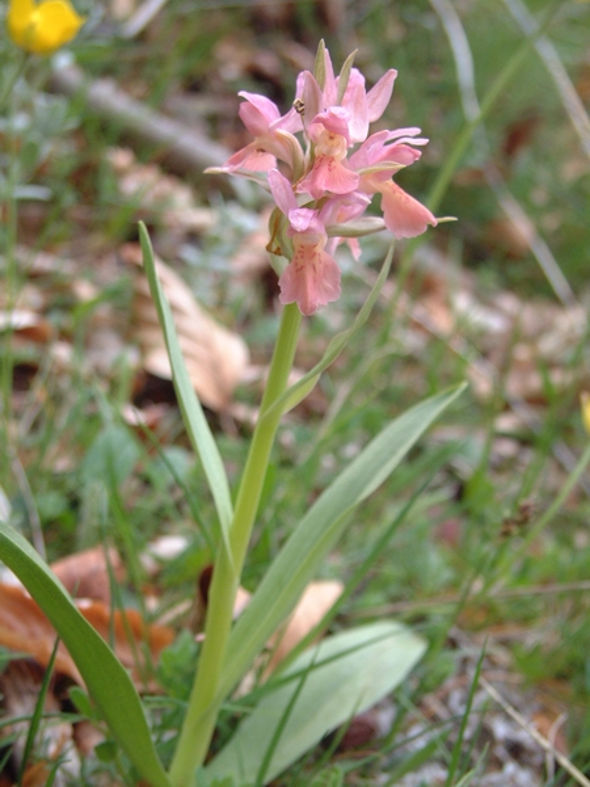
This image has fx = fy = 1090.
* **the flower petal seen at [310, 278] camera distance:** 20.7 cm
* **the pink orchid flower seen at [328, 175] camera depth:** 20.4 cm
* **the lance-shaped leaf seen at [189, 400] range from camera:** 22.7 cm
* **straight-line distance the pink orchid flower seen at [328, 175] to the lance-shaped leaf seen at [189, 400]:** 5.6 cm
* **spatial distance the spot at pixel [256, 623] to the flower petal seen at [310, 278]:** 7.7 cm
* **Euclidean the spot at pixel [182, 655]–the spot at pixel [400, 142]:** 12.9 cm
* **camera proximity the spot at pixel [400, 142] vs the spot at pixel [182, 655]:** the spot at pixel [400, 142]
